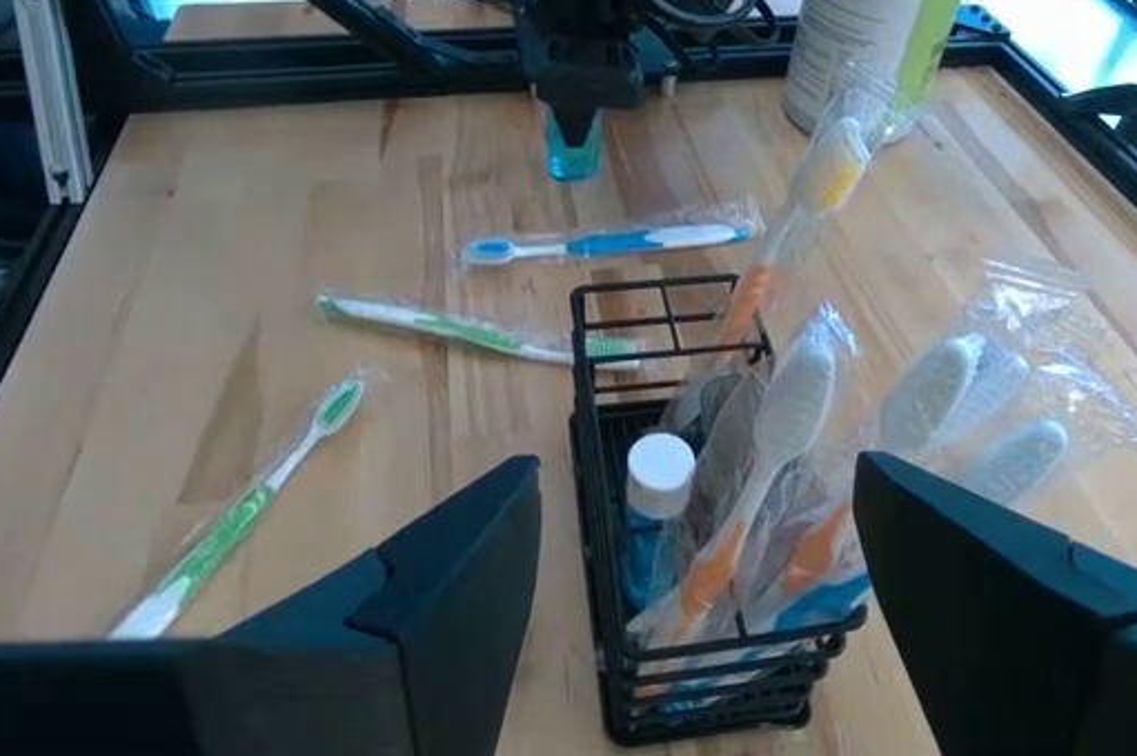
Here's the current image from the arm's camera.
To push the green toothbrush at [161, 608] closer to the white cap at [659, 456], which way in the camera image should the gripper shove it, left or right?
right
If a sheet were pulled sideways across the picture so it covered the green toothbrush at [161, 608] before the white cap at [659, 456], which side would it come from, left or right?
left
